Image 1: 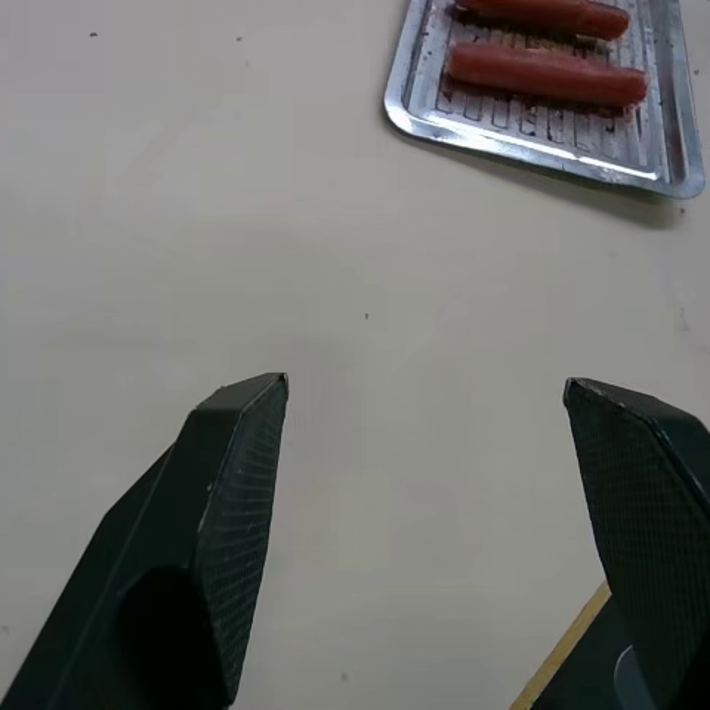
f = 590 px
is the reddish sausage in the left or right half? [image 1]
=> right
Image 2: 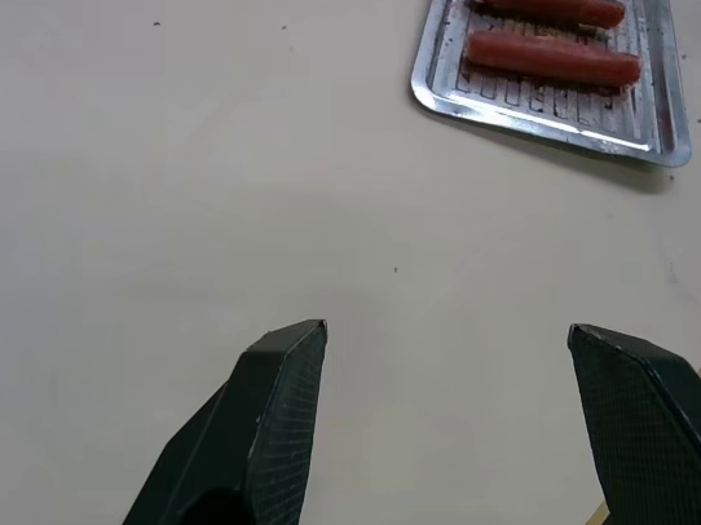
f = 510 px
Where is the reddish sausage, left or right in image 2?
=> right
